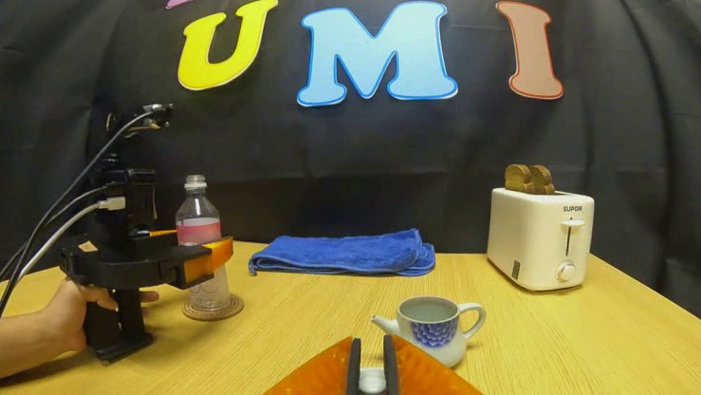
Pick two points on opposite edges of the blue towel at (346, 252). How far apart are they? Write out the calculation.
Actual size ≈ 34.3 cm
Endpoints: (256, 252), (433, 252)
Apparent size = 433 − 256 = 177 px
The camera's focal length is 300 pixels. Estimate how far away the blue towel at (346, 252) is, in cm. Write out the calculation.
Distance = focal length × actual size / apparent size = 300 × 34.3 / 177 = 58.1 cm
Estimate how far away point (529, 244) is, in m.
0.408
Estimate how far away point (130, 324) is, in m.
0.237
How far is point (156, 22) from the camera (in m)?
0.637
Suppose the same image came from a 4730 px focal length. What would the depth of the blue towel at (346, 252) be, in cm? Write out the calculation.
Distance = focal length × actual size / apparent size = 4730 × 34.3 / 177 = 916.6 cm
